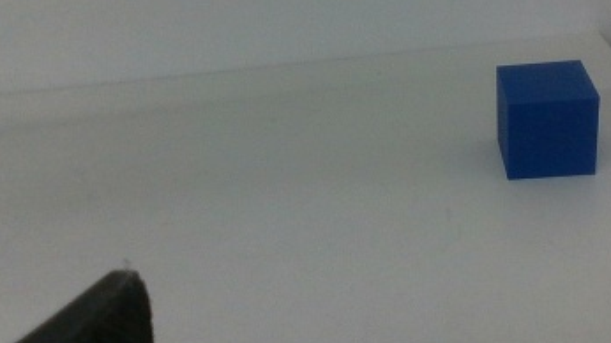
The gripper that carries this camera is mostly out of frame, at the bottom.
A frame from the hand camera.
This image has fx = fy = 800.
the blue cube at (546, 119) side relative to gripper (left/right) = right
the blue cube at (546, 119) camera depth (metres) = 0.443
